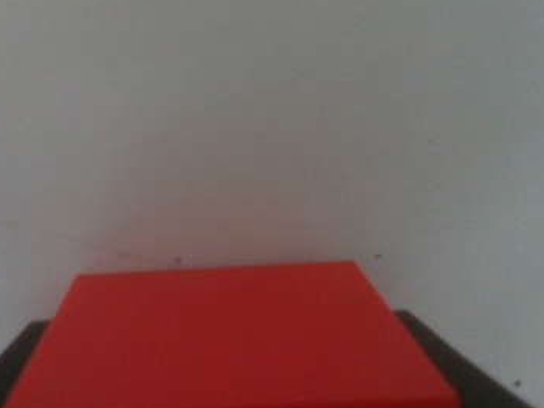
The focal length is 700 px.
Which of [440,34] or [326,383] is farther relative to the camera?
[440,34]

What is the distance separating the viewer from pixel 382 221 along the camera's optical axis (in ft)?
0.422

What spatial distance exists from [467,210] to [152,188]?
5.8cm

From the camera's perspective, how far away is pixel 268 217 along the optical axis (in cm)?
12.3

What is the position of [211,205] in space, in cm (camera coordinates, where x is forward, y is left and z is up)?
(12.0, 1.0, 0.0)

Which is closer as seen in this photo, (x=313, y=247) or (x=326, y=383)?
(x=326, y=383)

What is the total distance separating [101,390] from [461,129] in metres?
0.080

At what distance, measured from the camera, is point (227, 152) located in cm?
11.9

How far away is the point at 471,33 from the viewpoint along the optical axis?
12.6 centimetres

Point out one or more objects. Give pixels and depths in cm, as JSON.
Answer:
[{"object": "red cube", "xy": [228, 369], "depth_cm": 8.6}]

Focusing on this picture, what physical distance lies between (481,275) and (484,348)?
0.015 m

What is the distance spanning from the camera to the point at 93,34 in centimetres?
11.0

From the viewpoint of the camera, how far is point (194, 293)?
10.9 centimetres

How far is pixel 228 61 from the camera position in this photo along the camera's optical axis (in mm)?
117

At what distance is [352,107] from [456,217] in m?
0.029

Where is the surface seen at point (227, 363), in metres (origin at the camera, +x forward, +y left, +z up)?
(0.088, 0.006, -0.020)

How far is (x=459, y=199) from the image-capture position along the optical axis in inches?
5.17

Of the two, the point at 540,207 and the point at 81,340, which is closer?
the point at 81,340
